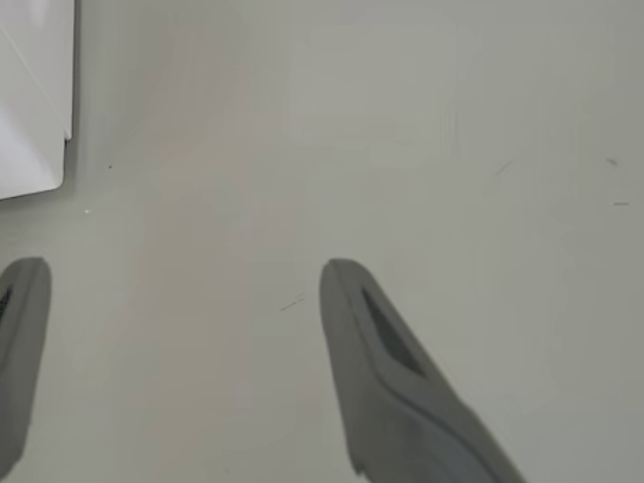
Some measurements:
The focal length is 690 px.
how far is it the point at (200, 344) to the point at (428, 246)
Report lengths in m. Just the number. 0.130
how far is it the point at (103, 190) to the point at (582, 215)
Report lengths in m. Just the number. 0.263
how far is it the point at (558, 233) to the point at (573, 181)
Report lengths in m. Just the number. 0.033
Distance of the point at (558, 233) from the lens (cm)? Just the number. 37.9
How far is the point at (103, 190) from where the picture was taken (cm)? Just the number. 40.4
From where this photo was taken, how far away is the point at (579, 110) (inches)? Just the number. 16.0
